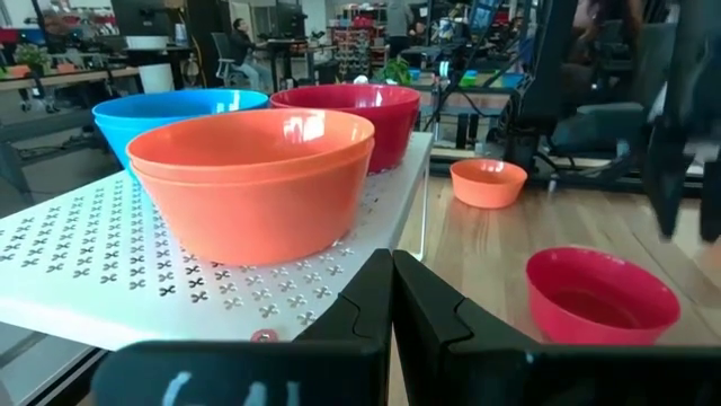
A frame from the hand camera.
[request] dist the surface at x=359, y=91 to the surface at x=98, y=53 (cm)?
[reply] Approximately 396.2cm.
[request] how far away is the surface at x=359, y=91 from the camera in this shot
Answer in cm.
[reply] Roughly 33.7cm.
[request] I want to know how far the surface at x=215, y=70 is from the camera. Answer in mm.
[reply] Roughly 4268mm.
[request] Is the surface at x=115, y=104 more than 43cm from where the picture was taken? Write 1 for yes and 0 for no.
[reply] 0
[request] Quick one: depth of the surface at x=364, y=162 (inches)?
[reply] Estimated at 6.8in.
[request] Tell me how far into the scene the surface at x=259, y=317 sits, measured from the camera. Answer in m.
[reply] Somewhere near 0.140m.
